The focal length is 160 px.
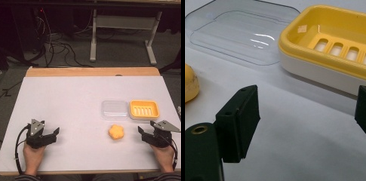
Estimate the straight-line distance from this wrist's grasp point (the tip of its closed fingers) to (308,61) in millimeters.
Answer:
36

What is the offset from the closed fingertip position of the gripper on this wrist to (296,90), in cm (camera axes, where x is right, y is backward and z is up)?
(-0.2, -3.9, 0.7)

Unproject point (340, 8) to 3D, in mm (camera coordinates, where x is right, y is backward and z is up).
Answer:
(72, -173, 90)

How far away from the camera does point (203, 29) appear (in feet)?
0.755

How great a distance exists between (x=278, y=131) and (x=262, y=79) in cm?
5.7

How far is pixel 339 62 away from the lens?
11.7 centimetres

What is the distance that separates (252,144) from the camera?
0.120m

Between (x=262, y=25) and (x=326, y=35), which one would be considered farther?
(x=262, y=25)

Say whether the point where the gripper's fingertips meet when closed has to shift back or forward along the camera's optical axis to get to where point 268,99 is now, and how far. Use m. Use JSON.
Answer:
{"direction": "forward", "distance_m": 0.035}

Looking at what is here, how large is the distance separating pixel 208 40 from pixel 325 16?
144 millimetres

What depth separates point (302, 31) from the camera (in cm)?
17.0

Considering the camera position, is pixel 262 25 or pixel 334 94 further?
pixel 262 25

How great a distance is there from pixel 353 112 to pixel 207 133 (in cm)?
11.1

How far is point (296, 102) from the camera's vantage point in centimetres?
14.1

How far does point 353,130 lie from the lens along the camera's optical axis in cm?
12.0

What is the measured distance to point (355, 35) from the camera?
173mm

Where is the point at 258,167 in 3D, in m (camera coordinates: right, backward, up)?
(-0.011, -0.110, -0.051)

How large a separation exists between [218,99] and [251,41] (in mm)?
91

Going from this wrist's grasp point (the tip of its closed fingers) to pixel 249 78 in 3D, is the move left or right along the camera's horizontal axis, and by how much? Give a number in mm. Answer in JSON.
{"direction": "left", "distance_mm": 46}

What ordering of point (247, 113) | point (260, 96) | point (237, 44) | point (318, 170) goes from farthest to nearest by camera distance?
point (237, 44), point (260, 96), point (318, 170), point (247, 113)

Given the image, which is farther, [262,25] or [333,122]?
[262,25]

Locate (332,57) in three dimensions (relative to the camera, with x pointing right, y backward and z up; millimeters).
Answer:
(43, -120, 25)

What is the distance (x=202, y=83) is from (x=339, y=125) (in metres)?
0.130

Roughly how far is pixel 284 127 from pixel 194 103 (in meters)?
0.081

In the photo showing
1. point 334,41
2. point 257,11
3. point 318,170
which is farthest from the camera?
point 257,11

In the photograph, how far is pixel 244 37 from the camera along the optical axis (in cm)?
21.2

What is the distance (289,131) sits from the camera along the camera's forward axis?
0.408 ft
